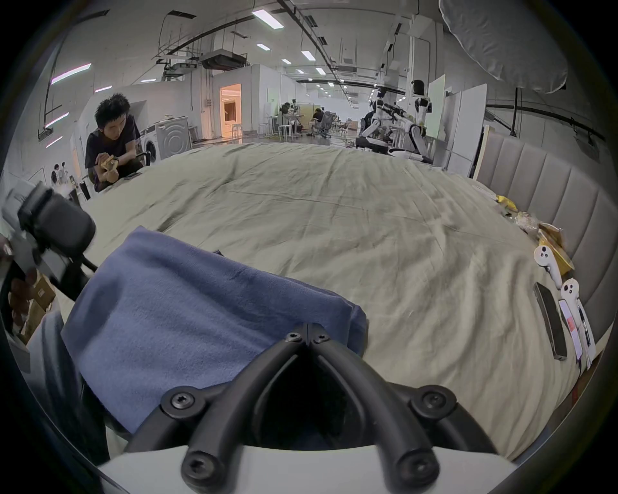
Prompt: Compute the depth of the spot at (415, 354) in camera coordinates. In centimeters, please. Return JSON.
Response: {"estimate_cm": 11.7}

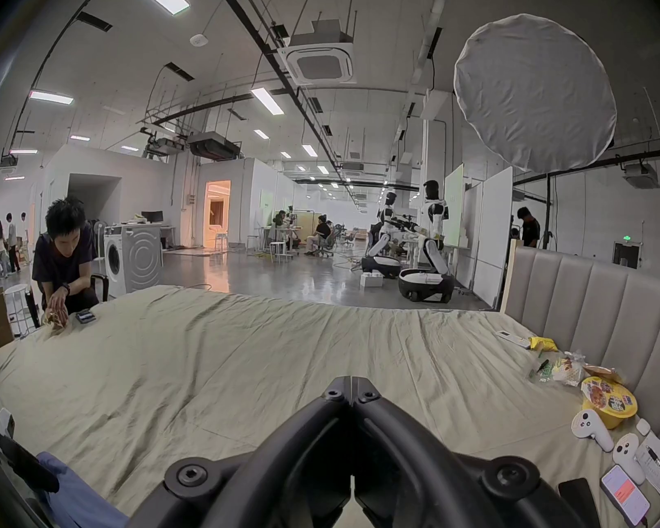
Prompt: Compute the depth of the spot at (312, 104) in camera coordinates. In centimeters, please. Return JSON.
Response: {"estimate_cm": 618.7}

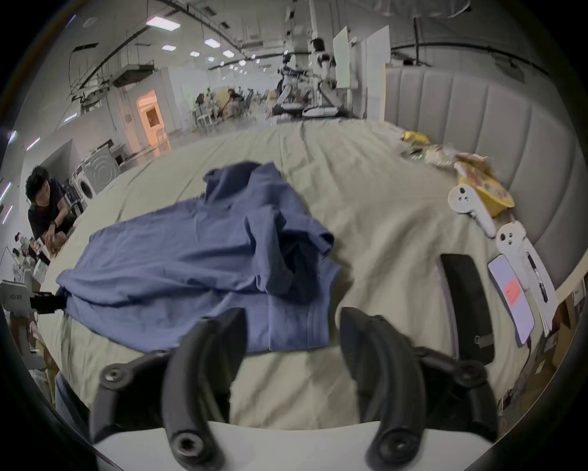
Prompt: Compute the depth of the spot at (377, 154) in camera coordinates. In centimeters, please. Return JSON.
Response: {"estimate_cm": 41.9}

